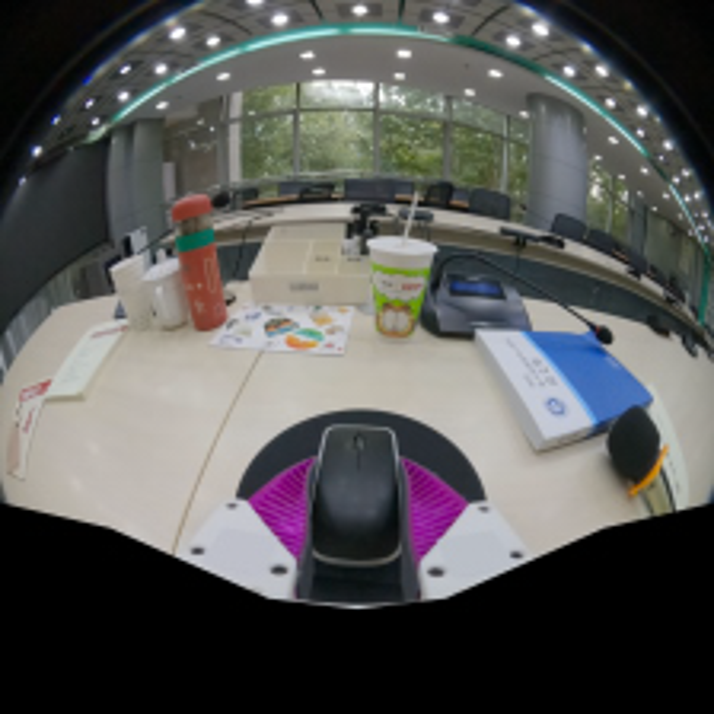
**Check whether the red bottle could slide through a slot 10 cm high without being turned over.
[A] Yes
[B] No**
B

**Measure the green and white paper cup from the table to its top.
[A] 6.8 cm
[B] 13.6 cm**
B

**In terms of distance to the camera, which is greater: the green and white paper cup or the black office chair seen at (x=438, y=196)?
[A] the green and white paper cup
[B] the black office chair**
B

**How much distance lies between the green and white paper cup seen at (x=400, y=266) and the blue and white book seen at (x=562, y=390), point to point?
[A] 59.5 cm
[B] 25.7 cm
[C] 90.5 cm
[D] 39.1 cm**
B

